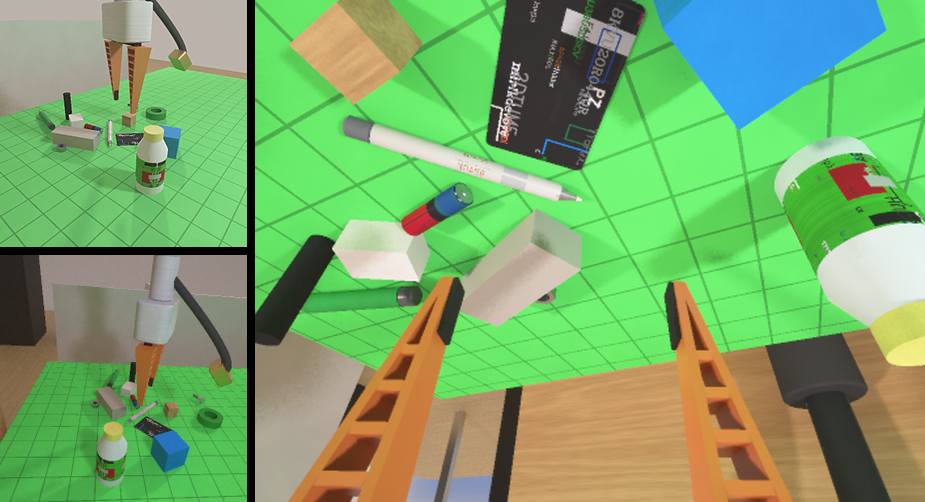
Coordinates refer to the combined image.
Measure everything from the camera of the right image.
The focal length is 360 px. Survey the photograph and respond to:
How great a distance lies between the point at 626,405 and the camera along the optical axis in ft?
1.982

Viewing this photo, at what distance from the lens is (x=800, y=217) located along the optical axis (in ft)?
0.606

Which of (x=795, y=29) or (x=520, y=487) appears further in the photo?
(x=520, y=487)

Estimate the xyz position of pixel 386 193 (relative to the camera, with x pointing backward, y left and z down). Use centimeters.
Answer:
(-22.3, 12.5, -3.5)

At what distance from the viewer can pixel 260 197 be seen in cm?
22.6

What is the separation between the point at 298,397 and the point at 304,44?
0.596 meters

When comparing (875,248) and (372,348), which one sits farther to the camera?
(372,348)

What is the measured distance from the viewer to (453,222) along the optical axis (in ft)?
0.793

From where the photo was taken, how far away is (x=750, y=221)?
0.238 metres

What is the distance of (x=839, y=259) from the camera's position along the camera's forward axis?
0.515 ft

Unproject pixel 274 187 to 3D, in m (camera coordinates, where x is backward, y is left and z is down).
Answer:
(-0.220, 0.191, -0.038)

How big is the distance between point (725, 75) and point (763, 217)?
138mm

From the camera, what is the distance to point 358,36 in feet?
0.426

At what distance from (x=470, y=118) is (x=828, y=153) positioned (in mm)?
182

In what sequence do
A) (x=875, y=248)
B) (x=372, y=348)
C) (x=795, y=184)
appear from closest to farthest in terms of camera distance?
1. (x=875, y=248)
2. (x=795, y=184)
3. (x=372, y=348)

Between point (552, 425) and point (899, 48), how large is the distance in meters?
0.651

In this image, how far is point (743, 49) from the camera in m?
0.114
